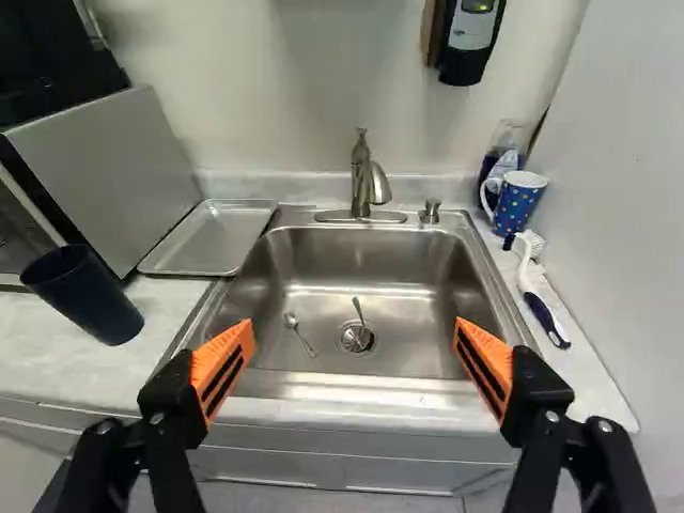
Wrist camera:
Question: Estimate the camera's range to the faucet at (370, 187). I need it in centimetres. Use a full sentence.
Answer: The range from the camera to the faucet at (370, 187) is 46.3 centimetres.

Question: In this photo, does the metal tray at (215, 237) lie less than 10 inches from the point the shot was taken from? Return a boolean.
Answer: false

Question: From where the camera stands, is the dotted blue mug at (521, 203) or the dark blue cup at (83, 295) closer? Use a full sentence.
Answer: Of the dotted blue mug at (521, 203) and the dark blue cup at (83, 295), the one in front from the camera's view is the dark blue cup.

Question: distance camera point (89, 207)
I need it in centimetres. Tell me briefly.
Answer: The distance from the camera to point (89, 207) is 42.8 centimetres.

